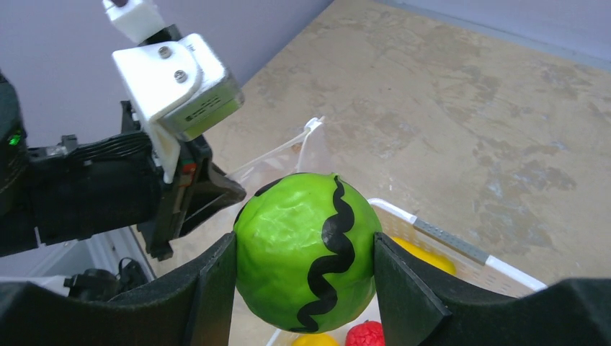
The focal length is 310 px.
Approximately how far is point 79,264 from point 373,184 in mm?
609

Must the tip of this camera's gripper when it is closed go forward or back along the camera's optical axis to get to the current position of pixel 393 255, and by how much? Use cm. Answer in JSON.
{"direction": "back", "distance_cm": 3.5}

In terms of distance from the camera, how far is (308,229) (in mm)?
128

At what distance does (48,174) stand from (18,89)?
1.534ft

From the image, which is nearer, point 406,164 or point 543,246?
point 543,246

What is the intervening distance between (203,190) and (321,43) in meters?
0.545

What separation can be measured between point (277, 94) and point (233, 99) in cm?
51.1

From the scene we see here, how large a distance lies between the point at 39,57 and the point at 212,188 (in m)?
0.459

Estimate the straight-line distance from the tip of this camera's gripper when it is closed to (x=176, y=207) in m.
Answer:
0.102

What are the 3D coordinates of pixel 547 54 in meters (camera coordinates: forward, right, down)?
(0.485, 0.372, -0.193)

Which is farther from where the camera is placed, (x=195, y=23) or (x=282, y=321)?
(x=195, y=23)

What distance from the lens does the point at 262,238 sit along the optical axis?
0.129 m

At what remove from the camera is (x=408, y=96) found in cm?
53.8

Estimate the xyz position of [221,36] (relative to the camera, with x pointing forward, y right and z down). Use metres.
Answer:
(0.645, -0.186, -0.292)

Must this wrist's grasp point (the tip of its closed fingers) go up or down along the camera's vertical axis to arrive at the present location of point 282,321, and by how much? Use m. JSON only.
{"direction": "down", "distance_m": 0.035}

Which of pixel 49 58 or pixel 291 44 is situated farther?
pixel 291 44

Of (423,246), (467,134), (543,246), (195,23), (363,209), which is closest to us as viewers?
(423,246)

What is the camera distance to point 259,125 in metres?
0.630

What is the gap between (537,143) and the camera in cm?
42.9

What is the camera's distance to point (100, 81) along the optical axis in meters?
0.548

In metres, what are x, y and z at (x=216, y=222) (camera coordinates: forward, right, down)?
(0.553, -0.168, 0.080)

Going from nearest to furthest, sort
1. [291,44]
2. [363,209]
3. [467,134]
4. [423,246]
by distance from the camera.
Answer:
1. [423,246]
2. [363,209]
3. [467,134]
4. [291,44]

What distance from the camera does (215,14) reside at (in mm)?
613

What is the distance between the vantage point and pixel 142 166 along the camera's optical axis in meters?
0.193

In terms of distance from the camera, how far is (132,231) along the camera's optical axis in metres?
0.621

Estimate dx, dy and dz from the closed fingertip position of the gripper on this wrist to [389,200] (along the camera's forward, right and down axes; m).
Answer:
(0.317, 0.118, 0.009)

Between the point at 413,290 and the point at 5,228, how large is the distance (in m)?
0.196
